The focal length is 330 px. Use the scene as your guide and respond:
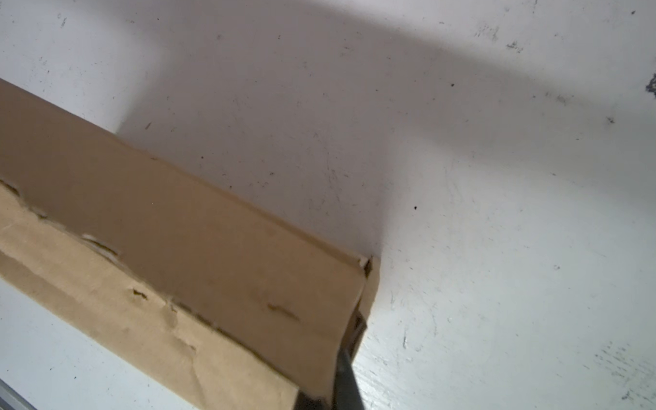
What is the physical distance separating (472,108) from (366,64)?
9.3 centimetres

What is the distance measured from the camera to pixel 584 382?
0.781 feet

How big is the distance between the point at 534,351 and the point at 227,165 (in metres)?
0.280

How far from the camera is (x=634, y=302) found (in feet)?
0.758

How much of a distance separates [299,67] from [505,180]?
0.625 feet

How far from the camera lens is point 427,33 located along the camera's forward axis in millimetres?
260

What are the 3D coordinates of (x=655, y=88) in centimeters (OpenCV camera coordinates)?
(23.5, -7.8, 22.6)

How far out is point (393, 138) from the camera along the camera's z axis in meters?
0.266

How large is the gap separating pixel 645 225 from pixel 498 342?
0.417ft

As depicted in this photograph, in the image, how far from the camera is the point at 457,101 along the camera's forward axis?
25.5 centimetres

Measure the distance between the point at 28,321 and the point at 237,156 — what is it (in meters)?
0.274

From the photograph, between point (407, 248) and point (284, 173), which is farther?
point (284, 173)

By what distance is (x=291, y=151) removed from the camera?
0.933ft

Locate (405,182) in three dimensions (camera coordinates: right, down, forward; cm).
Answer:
(6.3, -1.8, 26.3)

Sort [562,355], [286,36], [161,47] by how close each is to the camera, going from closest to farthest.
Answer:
[562,355] → [286,36] → [161,47]

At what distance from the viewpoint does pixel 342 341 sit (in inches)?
3.66

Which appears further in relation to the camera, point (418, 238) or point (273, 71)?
point (273, 71)

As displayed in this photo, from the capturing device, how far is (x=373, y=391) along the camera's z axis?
269mm

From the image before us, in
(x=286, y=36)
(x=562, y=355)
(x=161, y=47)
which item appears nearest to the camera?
(x=562, y=355)

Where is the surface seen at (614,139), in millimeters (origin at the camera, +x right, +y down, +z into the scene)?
(208, -45, 232)

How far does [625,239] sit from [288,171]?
255mm

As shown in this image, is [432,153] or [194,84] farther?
[194,84]

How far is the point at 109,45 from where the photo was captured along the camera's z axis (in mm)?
327
